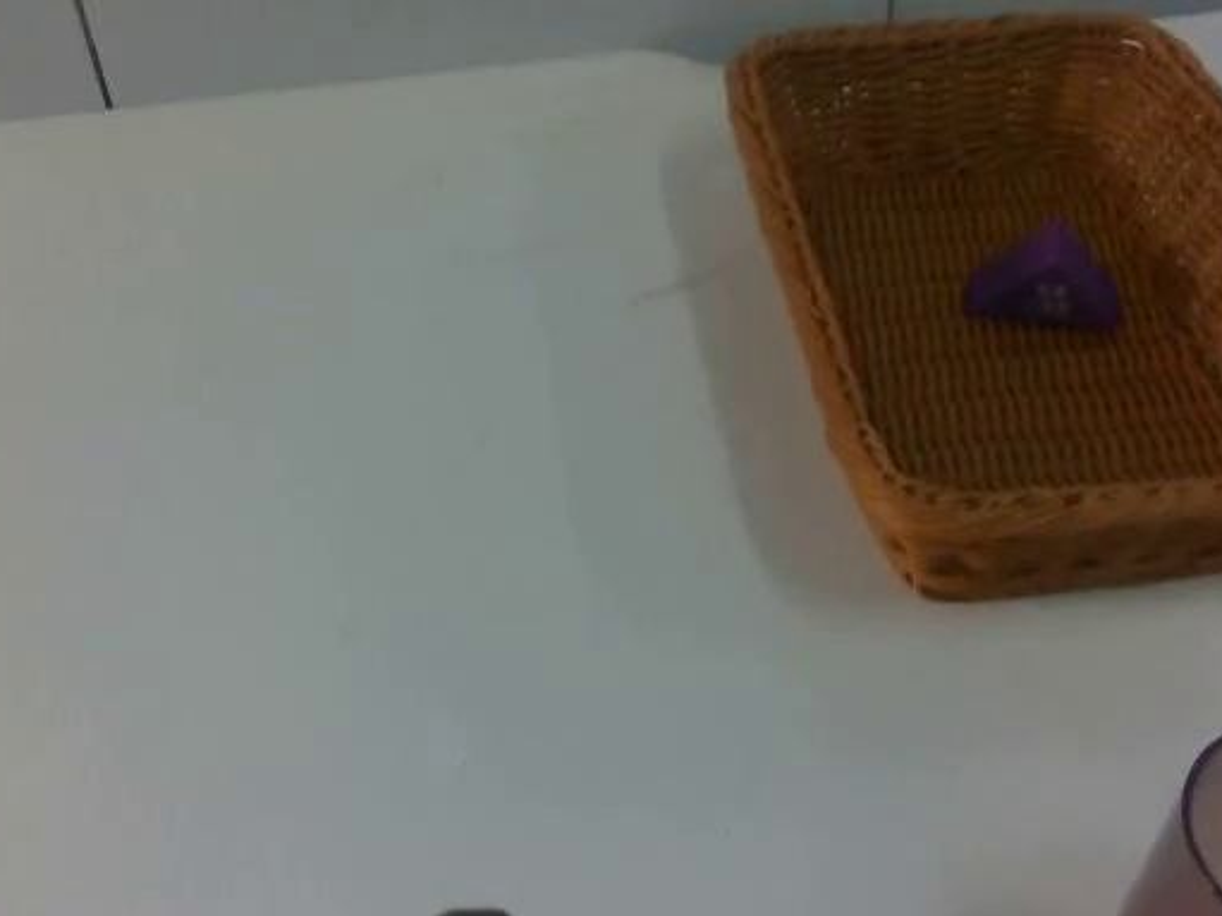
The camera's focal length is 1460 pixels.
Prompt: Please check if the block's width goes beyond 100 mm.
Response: no

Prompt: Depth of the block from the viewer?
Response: 588 mm

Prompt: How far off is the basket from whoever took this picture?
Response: 462 mm

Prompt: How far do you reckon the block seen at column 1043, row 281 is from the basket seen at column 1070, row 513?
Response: 164 mm

